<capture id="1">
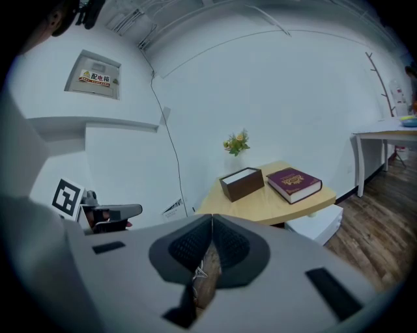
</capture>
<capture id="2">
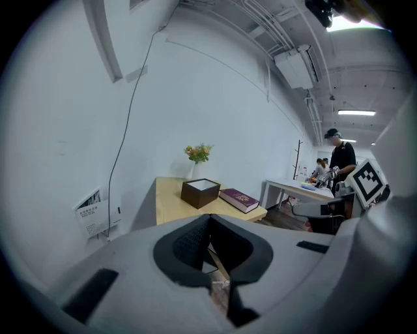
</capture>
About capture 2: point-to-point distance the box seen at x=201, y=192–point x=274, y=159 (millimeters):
1642
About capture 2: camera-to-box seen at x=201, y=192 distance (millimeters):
432
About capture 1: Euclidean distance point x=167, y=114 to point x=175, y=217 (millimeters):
1033
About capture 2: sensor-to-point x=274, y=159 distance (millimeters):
1523
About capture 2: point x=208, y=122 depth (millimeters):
870
